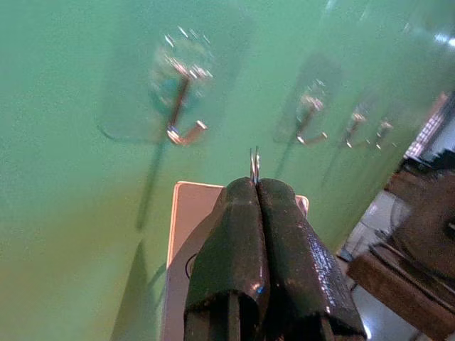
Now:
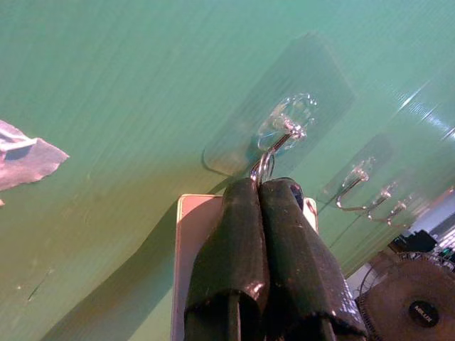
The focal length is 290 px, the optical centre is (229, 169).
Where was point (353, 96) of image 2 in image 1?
[250, 17]
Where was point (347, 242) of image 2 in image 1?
[340, 178]
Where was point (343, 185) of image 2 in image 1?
[298, 119]
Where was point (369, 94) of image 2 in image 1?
[270, 10]
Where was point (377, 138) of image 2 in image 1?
[311, 58]
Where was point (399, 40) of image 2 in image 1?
out of view
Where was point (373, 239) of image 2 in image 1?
[371, 167]
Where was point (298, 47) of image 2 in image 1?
out of view
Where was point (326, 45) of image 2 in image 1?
out of view
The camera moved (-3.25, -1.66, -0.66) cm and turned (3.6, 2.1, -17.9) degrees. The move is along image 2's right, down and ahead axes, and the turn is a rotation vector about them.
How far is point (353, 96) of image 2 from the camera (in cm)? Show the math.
Same point in image 1: (250, 17)
Lens distortion: small
With the camera's turn undone = (250, 17) rotated by (-3.6, -2.1, 17.9) degrees = (280, 51)
Parallax in x = 280 − 353 = -73 px
Pixels from centre = 280 − 229 = 51 px
Depth = (focal length × move right − pixels from centre × move ahead) ÷ parallax = (290 × (-3.25) − 51 × (-0.66)) ÷ (-73) = (-942.5 − (-33.66)) ÷ (-73) = -908.84 ÷ (-73) = 12.4 cm
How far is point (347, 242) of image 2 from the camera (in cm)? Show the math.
Same point in image 1: (340, 178)
Lens distortion: small
With the camera's turn undone = (340, 178) rotated by (-3.6, -2.1, 17.9) degrees = (318, 228)
Parallax in x = 318 − 347 = -29 px
Pixels from centre = 318 − 229 = 89 px
Depth = (focal length × move right − pixels from centre × move ahead) ÷ parallax = (290 × (-3.25) − 89 × (-0.66)) ÷ (-29) = (-942.5 − (-58.74)) ÷ (-29) = -883.76 ÷ (-29) = 30.5 cm
